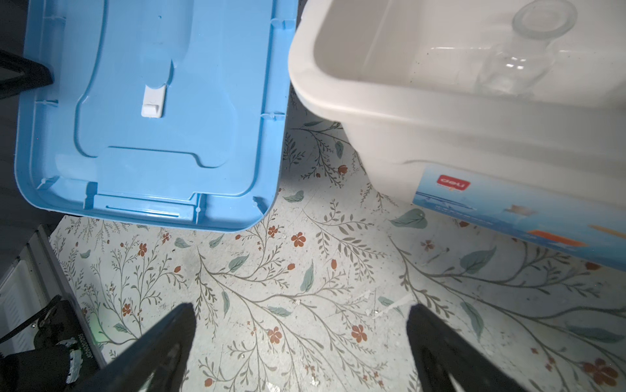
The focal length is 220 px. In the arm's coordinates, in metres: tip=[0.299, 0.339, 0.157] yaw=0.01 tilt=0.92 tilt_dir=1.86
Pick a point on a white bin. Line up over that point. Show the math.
White bin: at (338, 98)
Going straight down, the gripper lands at: (348, 301)
Error right in the picture ≈ 0.029 m, after correcting for the viewing angle (in raw pixels, the point is left of the landing spot)
Error up in the picture ≈ 0.074 m
Picture right, in the arm's axes = (cos(yaw), sin(yaw)) = (cos(0.01), sin(0.01)) = (1.000, 0.010)
Picture up, in the arm's axes = (-sin(yaw), cos(yaw)) = (-0.010, 1.000)
Move = error right · picture right + error up · picture up = 0.029 · (1.000, 0.010) + 0.074 · (-0.010, 1.000) = (0.028, 0.074) m
Target = tip + move = (0.299, 0.339) + (0.028, 0.074) = (0.327, 0.413) m
Distance to move = √(0.028² + 0.074²) = 0.079 m
Lined up before moving (within 0.02 m)? 0.079 ≥ 0.02, so no
